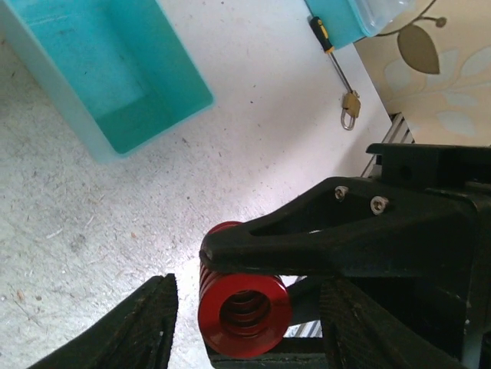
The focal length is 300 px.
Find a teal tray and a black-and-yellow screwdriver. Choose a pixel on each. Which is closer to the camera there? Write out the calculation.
Teal tray: at (111, 63), depth ~ 28.9 cm
Black-and-yellow screwdriver: at (317, 27), depth ~ 48.6 cm
Comparison: 28.9 < 48.6
Closer to the camera: teal tray
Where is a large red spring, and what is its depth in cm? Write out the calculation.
Pixel: (244, 313)
Opposite edges: (198, 308), (289, 322)
Apparent span = sqrt((289 - 198)**2 + (322 - 308)**2) = 92 px
Actual span ~ 2.9 cm
Depth = focal length * actual span / apparent span = 300 * 2.9 / 92 = 9.5 cm
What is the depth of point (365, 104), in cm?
57.4
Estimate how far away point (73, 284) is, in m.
0.247
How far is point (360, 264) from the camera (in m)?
0.084
